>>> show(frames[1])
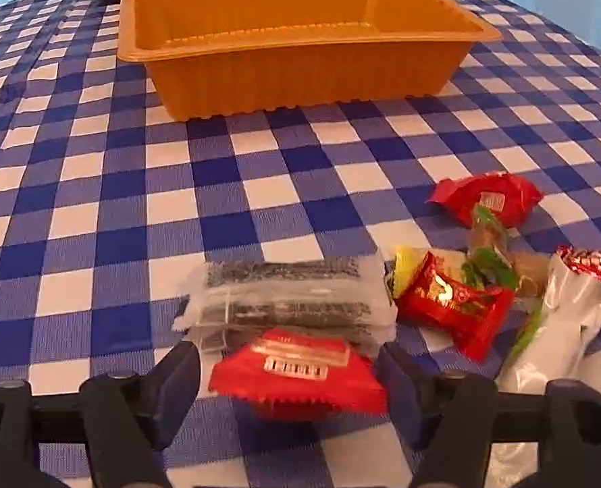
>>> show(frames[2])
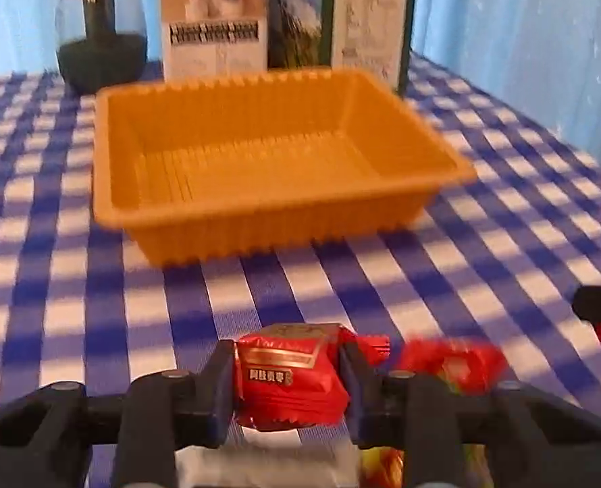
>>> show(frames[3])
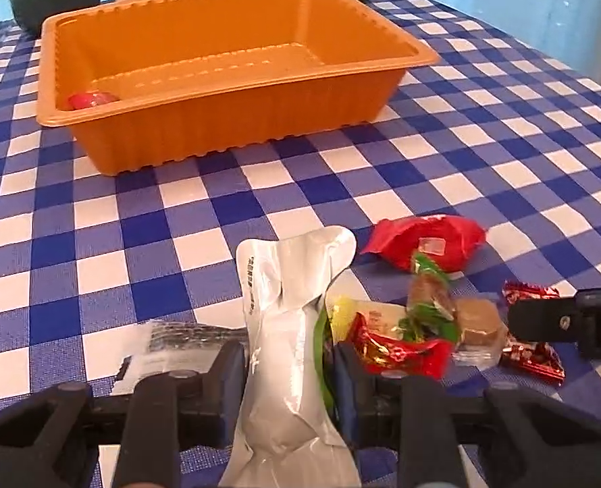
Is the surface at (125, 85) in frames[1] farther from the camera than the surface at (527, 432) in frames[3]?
Yes
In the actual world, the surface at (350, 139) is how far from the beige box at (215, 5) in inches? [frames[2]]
9.6
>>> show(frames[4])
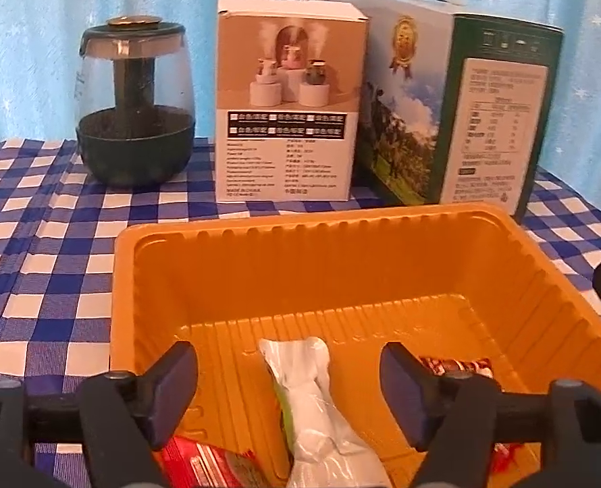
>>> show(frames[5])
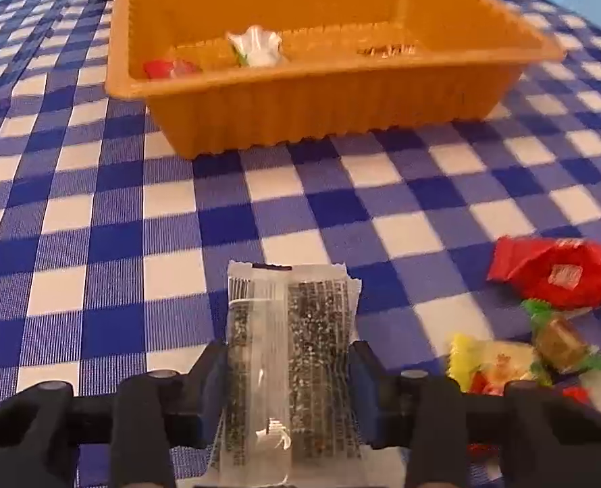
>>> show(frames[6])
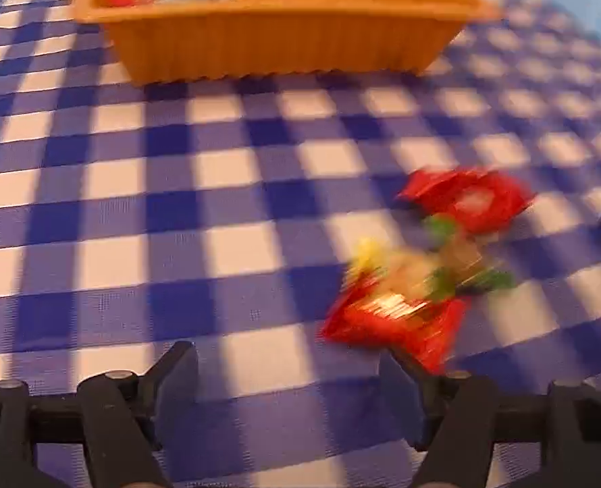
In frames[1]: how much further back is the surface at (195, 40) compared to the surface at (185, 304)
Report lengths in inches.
8.9
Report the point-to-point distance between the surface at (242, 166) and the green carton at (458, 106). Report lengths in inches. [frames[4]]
8.1
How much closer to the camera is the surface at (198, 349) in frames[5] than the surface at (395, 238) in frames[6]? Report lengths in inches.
1.4
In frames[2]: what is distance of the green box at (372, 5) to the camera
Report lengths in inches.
21.1
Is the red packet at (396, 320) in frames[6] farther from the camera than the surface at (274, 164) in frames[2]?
No
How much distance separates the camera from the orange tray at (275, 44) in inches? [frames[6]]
11.5
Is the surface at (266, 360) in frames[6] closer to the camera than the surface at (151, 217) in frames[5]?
Yes
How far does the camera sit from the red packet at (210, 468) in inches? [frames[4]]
7.7
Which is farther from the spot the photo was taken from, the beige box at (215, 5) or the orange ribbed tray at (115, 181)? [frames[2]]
beige box
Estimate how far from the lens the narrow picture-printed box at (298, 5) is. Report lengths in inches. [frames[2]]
22.3
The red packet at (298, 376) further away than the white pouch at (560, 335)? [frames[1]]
No
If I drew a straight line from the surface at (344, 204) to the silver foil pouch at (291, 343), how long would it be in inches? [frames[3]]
6.8
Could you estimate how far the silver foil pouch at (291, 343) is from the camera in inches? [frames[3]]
5.7
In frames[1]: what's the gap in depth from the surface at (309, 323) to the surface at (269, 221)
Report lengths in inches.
3.0
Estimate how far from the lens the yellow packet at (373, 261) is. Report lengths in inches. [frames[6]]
8.2
